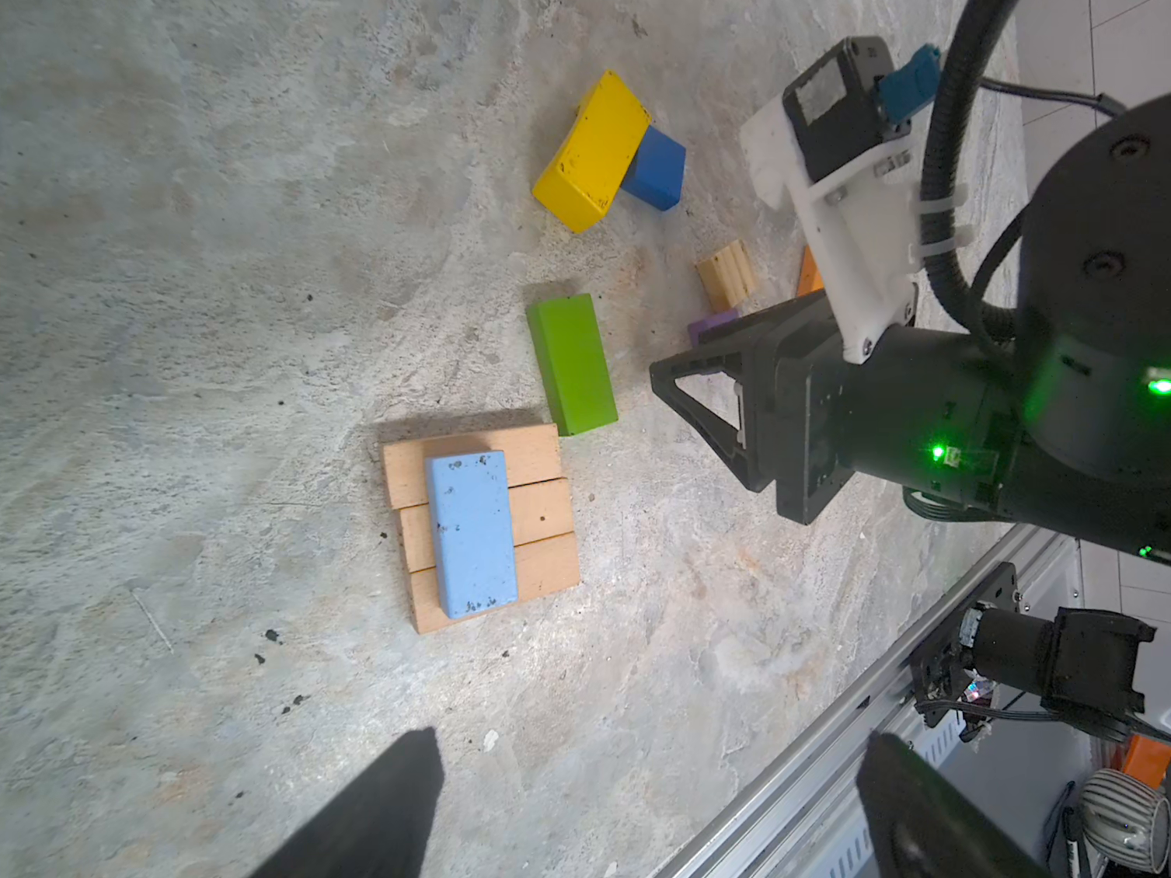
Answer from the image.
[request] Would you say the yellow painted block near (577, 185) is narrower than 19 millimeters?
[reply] no
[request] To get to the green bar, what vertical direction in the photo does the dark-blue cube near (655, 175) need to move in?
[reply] down
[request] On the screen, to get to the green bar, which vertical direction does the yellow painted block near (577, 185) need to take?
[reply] down
